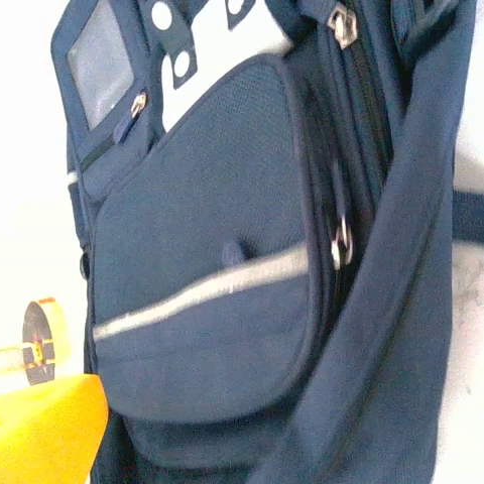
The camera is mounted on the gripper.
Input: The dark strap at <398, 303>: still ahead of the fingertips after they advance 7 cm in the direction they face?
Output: nope
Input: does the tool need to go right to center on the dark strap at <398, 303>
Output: yep
